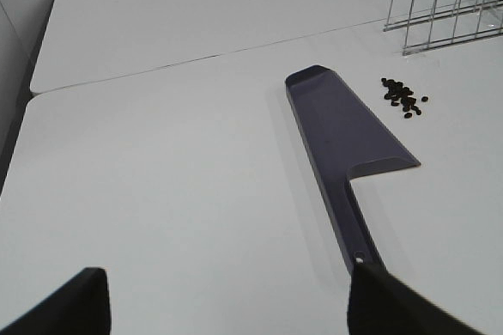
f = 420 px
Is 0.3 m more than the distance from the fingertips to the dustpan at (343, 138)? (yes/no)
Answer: No.
